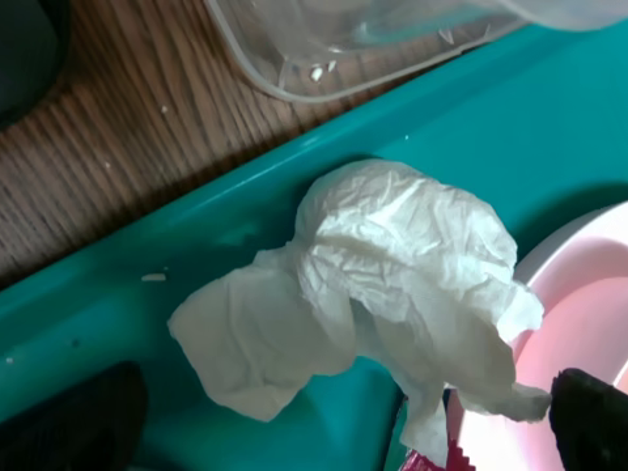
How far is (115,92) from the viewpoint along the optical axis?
0.388 feet

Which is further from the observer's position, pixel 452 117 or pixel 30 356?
pixel 452 117

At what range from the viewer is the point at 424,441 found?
11.0cm

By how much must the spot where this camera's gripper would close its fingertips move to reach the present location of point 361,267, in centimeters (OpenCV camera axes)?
(0.4, -2.7, 0.3)

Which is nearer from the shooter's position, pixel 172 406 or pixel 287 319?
pixel 287 319

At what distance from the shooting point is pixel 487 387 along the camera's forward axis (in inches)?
3.84

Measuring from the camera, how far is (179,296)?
0.131 metres

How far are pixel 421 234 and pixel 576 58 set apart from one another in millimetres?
118

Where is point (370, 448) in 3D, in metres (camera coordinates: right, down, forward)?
(0.022, 0.083, 0.163)

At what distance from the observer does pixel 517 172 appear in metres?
0.161

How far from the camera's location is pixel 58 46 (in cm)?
11.2

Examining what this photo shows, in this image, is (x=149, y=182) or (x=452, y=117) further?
(x=452, y=117)

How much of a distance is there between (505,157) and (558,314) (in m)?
0.065

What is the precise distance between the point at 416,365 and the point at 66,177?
0.104 metres

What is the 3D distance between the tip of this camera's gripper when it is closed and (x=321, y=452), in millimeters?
77

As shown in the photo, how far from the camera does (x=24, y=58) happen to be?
4.27 inches

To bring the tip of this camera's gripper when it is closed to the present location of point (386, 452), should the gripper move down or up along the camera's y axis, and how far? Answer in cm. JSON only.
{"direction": "down", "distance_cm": 5.2}

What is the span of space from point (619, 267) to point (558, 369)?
0.071m

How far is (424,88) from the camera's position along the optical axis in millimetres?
130

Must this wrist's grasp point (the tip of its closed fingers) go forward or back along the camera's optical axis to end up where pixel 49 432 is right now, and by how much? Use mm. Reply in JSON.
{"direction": "back", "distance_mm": 25}

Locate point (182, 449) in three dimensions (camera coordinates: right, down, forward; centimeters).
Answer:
(-4.2, 6.9, 14.0)

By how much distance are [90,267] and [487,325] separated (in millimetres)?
99

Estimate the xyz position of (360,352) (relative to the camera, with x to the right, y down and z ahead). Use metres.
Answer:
(0.012, 0.031, 0.110)

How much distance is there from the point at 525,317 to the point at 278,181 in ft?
0.271

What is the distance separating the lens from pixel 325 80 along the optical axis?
131 millimetres
